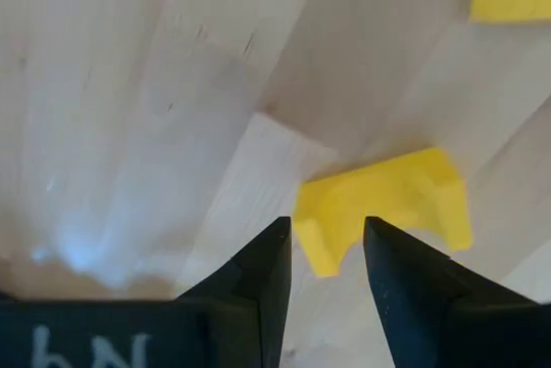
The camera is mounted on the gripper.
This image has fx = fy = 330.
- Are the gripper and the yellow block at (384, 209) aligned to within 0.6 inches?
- Nope.
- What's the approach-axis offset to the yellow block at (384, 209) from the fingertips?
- ~1.1 inches.
